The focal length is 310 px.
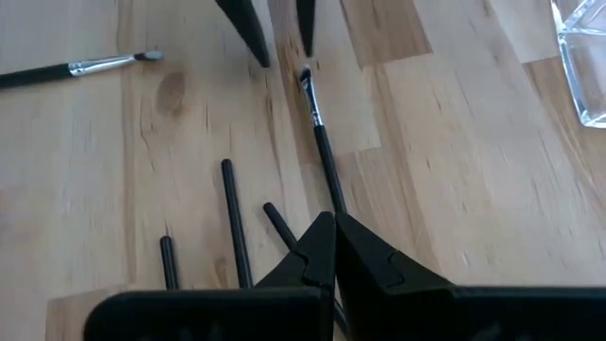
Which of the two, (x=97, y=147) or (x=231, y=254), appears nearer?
(x=231, y=254)

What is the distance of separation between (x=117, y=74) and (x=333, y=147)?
5.46 inches

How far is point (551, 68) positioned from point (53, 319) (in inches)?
11.20

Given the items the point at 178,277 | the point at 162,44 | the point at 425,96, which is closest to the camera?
the point at 178,277

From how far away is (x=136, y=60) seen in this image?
0.612 ft

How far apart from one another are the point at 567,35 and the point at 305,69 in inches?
5.91

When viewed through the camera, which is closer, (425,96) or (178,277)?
(178,277)

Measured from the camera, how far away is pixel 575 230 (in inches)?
5.55

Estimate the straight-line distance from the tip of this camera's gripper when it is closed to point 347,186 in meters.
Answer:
0.048

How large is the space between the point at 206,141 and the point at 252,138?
0.082 feet

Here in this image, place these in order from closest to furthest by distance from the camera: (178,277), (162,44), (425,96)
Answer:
(178,277), (425,96), (162,44)

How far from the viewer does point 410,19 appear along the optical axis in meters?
0.183

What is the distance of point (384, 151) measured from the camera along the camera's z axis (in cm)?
15.9

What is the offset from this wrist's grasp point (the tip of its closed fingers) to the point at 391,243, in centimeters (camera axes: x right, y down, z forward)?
(2.9, 1.6, 3.6)

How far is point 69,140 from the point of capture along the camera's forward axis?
17.3cm

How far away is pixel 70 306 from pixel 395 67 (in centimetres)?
20.6

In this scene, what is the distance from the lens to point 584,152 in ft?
0.499

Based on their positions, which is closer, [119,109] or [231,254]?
[231,254]

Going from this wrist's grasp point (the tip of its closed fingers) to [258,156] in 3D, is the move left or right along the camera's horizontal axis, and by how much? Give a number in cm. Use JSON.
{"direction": "left", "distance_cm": 3.6}

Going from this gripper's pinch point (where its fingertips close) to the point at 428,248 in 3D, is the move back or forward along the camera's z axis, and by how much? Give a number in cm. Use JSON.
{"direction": "forward", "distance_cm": 3.4}

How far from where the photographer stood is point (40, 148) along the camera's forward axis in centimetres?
17.2

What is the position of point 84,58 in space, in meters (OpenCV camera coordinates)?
(-0.139, -0.070, 0.190)

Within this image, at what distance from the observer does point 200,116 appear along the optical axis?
0.172 meters

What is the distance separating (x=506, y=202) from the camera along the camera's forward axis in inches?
5.79

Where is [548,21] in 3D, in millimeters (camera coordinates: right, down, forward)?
(140, -87, 177)

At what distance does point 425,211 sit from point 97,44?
0.219m

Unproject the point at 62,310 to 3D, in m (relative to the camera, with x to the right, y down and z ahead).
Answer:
(-0.117, 0.066, 0.144)
